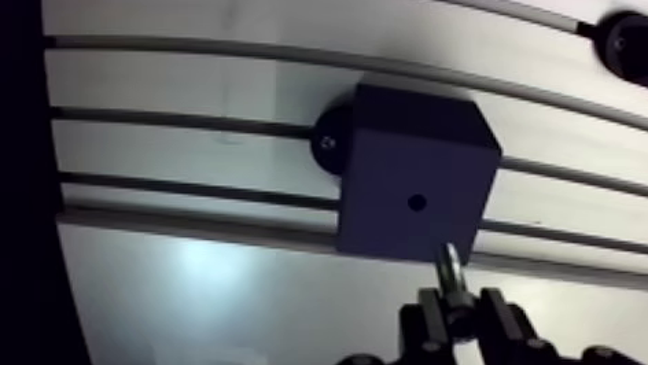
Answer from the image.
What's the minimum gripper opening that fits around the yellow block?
I'd need a view that shows the yellow block, and this one doesn't.
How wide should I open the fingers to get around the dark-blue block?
approximately 7.3 cm
